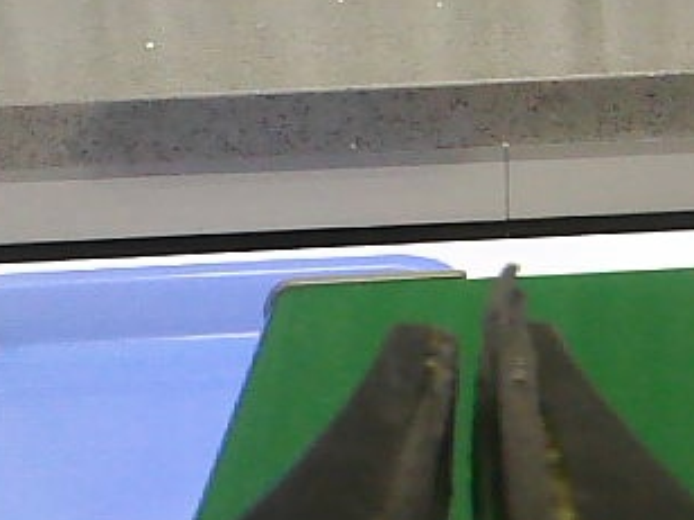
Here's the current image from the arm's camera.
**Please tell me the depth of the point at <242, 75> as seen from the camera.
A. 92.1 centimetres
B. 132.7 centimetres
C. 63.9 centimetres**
C

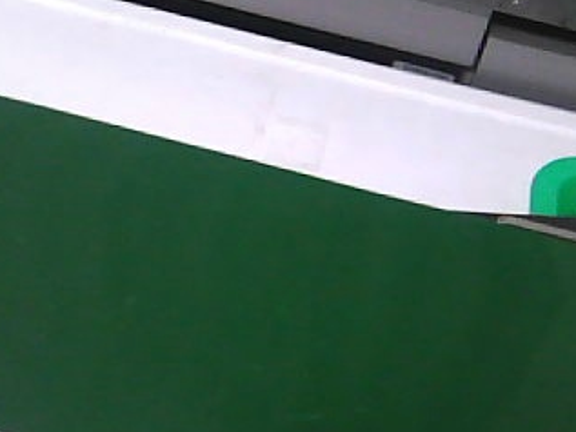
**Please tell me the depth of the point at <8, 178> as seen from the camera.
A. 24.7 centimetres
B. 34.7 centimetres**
B

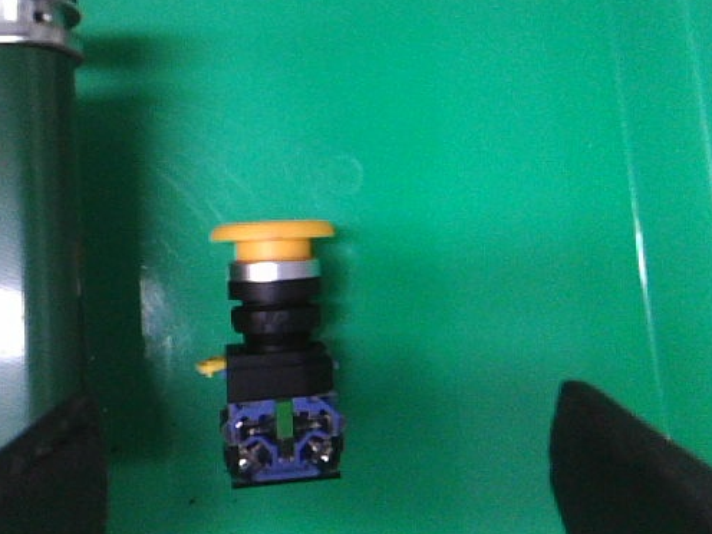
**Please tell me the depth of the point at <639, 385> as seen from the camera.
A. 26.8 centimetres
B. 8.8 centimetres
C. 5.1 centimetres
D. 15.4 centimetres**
A

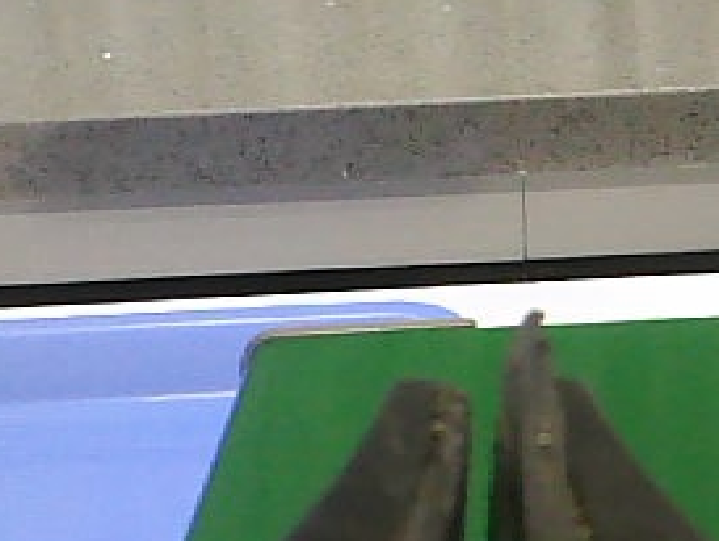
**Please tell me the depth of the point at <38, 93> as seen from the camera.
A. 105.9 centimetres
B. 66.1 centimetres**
B

